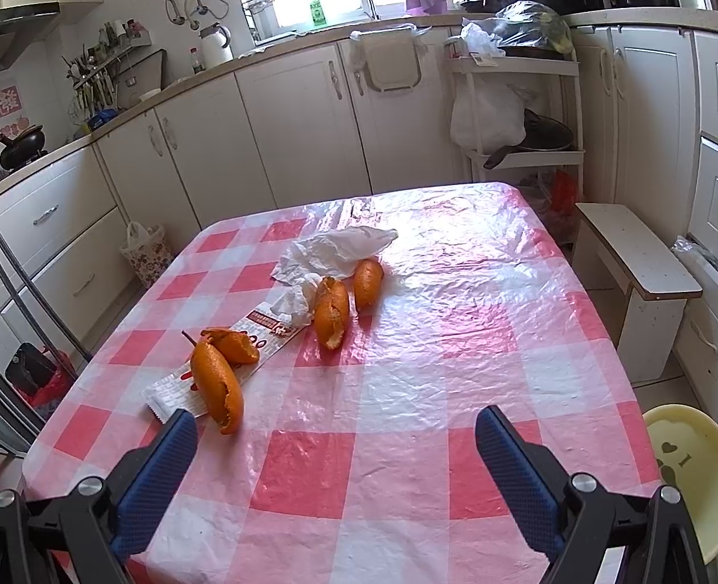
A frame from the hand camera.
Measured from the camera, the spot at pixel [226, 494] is 17.2 cm away.
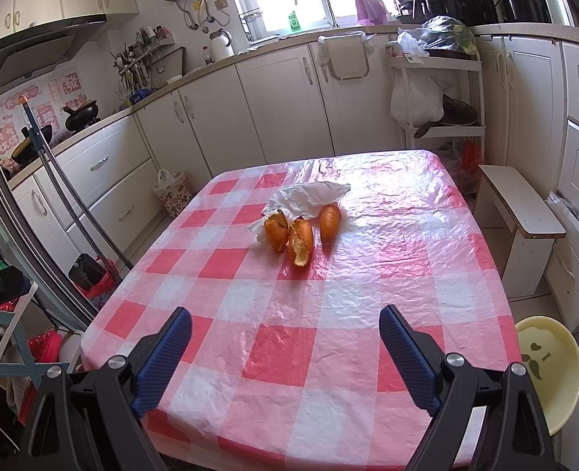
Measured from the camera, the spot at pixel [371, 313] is 20.6 cm away.
